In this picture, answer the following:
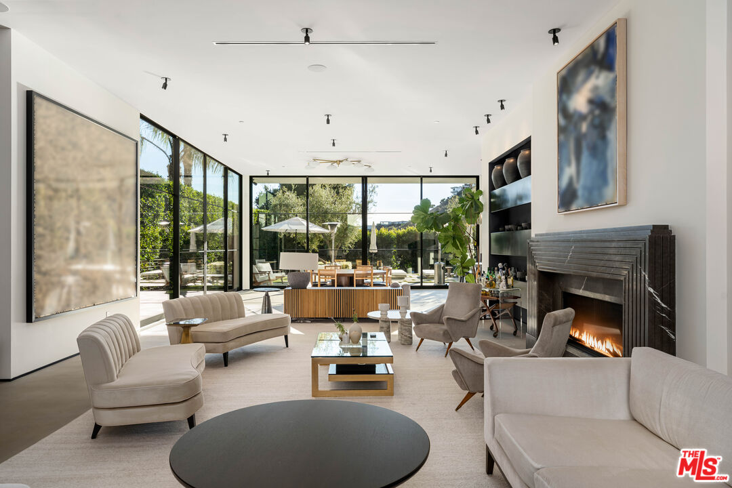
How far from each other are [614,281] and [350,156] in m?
6.98

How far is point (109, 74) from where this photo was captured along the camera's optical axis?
17.2ft

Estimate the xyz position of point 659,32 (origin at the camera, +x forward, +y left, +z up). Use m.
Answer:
(3.21, -2.18, 1.56)

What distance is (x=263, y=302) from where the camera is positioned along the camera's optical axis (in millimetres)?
6891

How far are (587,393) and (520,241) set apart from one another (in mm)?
4709

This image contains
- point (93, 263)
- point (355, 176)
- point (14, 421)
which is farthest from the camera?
point (355, 176)

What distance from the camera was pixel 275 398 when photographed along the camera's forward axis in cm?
380

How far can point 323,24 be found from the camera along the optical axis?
4.11m

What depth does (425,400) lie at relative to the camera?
149 inches

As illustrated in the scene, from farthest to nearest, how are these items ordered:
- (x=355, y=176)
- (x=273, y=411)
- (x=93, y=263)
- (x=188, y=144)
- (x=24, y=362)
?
(x=355, y=176) > (x=188, y=144) > (x=93, y=263) > (x=24, y=362) > (x=273, y=411)

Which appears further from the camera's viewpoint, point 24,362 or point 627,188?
point 24,362

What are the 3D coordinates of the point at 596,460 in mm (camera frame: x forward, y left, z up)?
(1870, -997, -936)

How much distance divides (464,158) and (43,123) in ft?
25.9

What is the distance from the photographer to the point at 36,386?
4125 mm

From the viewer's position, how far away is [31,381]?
4.26 m

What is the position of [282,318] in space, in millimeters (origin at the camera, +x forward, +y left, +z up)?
(5617, 1086, -963)

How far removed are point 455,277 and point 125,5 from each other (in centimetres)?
1026

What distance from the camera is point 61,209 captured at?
4.78 meters

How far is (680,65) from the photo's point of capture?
2998 millimetres

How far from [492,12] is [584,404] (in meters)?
3.30

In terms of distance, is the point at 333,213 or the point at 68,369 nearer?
the point at 68,369

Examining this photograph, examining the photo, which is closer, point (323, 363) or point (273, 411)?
point (273, 411)

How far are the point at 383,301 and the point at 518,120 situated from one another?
3.56 metres
